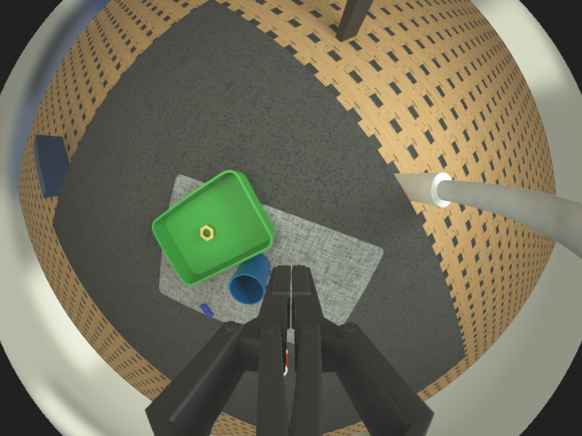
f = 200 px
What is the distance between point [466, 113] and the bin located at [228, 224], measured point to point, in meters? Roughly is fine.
About 2.10 m apart.
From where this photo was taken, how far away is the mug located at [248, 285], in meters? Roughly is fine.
Roughly 0.40 m from the viewpoint.
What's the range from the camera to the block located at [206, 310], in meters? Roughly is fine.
Approximately 0.46 m.
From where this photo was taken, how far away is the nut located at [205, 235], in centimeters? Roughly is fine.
The nut located at [205, 235] sits about 42 cm away.
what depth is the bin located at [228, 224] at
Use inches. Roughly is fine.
17 in, roughly.
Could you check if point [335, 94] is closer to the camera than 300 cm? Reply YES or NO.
YES
